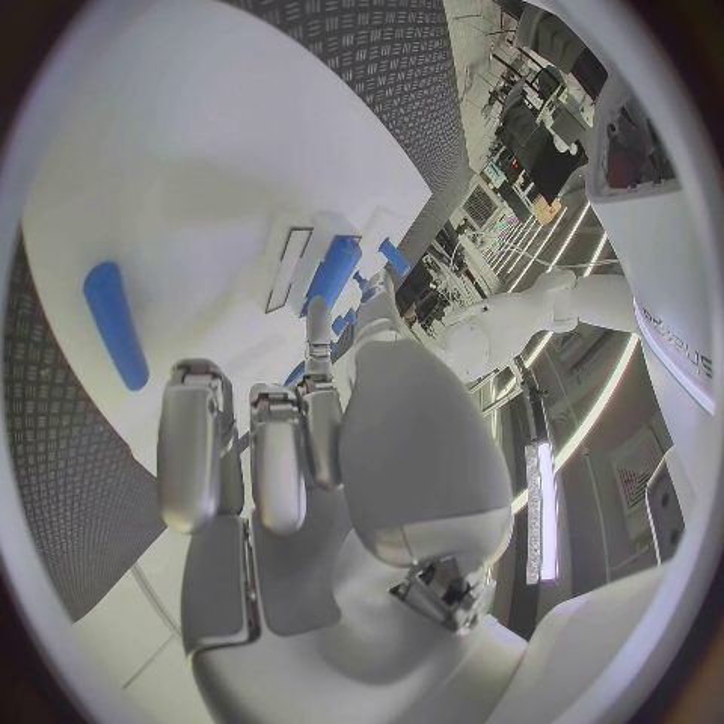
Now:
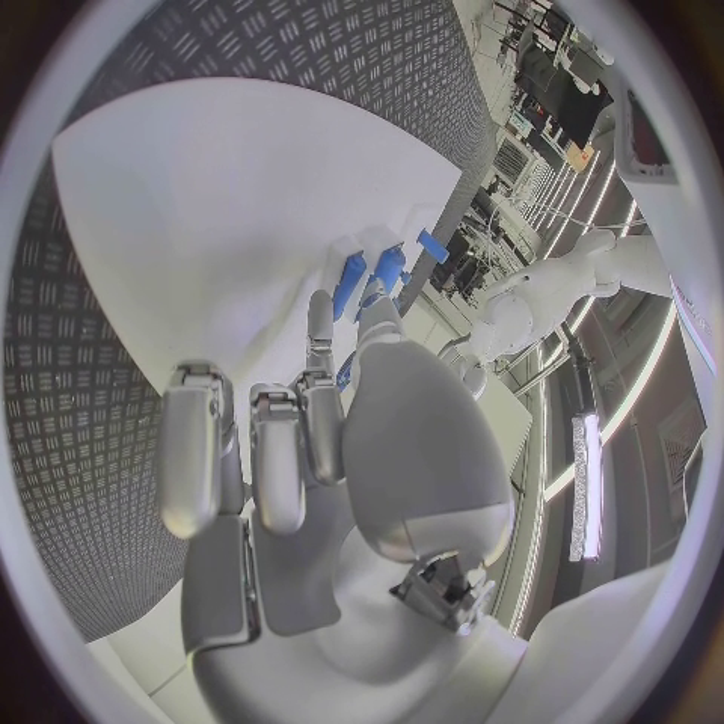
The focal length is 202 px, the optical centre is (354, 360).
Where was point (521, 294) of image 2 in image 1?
[479, 324]
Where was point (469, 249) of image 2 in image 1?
[432, 282]
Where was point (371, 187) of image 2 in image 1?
[333, 165]
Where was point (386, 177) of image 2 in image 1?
[351, 160]
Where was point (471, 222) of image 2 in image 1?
[436, 254]
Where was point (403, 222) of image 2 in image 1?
[366, 220]
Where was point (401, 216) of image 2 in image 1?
[365, 214]
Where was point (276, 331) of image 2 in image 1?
[207, 301]
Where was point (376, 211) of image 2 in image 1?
[336, 196]
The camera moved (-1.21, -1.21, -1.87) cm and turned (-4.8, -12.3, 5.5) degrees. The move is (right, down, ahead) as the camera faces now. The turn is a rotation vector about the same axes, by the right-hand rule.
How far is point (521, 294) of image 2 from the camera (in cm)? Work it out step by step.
Same point in image 1: (479, 324)
Lens distortion: too large to triangulate
Depth ≈ 28.0 cm
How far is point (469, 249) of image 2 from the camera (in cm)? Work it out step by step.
Same point in image 1: (432, 282)
Lens distortion: too large to triangulate
Depth ≈ 142.9 cm
